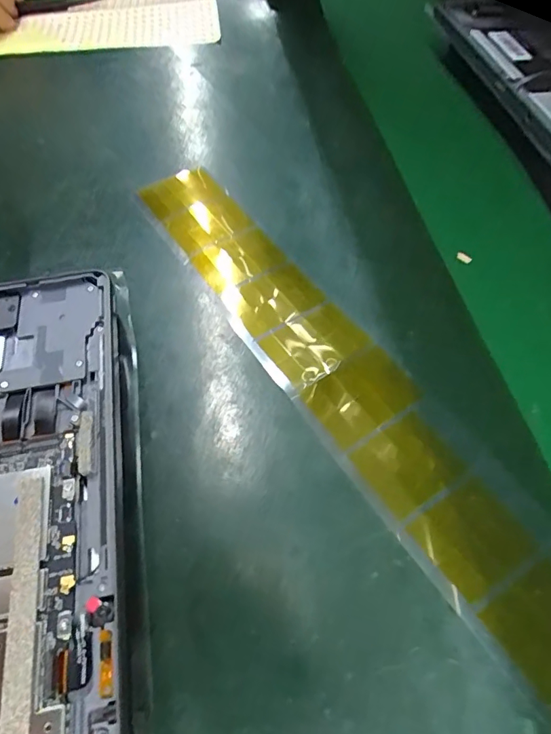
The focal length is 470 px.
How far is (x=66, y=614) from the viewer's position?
4.90 inches

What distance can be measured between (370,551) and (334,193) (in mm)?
197

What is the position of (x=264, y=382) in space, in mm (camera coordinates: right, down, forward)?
(-5, 7, 195)

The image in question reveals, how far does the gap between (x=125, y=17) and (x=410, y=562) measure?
488 mm

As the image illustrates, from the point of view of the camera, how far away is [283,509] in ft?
0.548

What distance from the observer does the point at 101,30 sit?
0.402 metres

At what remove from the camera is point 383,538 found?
6.31 inches

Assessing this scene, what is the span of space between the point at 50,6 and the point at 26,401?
0.425 metres

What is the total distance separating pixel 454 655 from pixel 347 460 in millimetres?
68

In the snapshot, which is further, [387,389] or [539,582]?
[387,389]

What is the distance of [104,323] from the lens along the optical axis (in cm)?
17.8

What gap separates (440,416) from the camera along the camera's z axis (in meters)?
0.189

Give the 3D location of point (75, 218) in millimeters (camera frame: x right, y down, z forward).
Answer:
(-113, -84, 261)

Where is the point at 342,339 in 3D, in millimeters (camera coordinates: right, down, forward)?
(29, -12, 207)

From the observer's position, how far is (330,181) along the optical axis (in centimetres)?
27.7

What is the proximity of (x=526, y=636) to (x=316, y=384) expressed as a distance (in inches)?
4.36

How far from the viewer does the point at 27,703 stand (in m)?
0.113

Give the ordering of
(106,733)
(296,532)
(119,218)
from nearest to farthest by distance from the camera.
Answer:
(106,733) < (296,532) < (119,218)

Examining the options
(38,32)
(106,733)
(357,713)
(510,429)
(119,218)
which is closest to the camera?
(106,733)

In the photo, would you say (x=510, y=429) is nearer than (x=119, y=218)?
Yes

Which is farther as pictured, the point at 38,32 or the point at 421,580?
the point at 38,32

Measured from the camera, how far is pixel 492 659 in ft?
0.459

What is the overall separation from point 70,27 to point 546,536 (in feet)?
1.629
